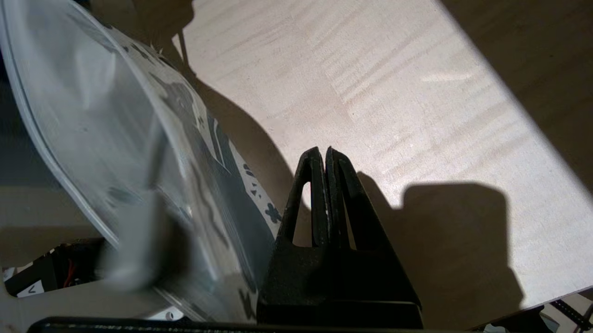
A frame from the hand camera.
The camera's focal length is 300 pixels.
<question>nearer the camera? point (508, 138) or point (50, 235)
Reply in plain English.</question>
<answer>Point (508, 138) and point (50, 235) differ in depth, and the closer of them is point (508, 138).</answer>
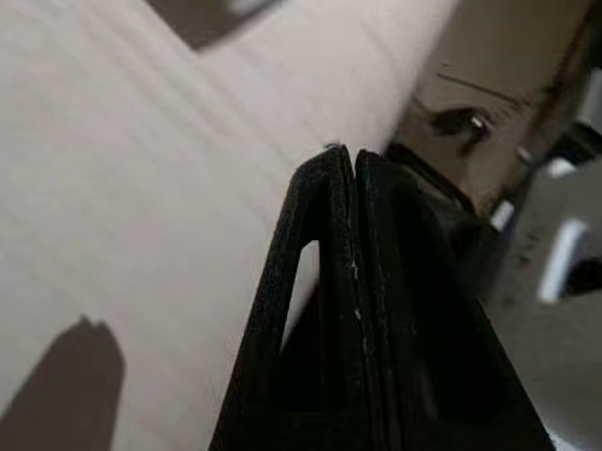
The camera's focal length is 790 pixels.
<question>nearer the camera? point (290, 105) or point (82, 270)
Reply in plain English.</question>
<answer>Point (290, 105) and point (82, 270) differ in depth, and the closer of them is point (82, 270).</answer>
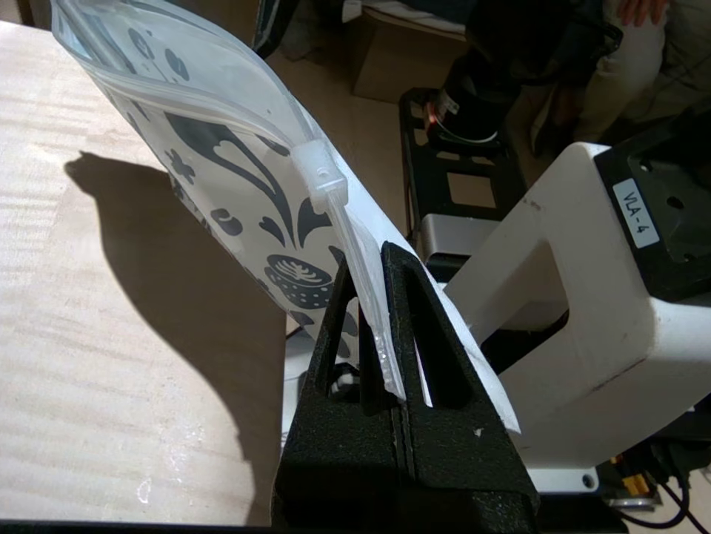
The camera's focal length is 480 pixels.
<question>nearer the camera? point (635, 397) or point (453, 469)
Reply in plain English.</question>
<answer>Point (635, 397) and point (453, 469) differ in depth, and the closer of them is point (453, 469).</answer>
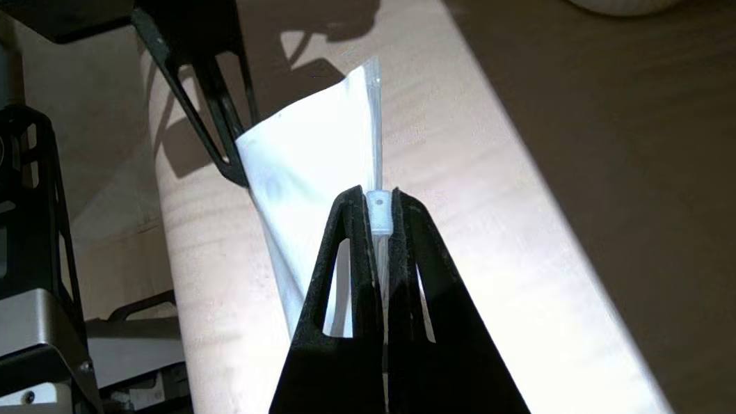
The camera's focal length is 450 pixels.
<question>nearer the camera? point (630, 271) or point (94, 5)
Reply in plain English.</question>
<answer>Point (630, 271) and point (94, 5) differ in depth, and the closer of them is point (94, 5).</answer>
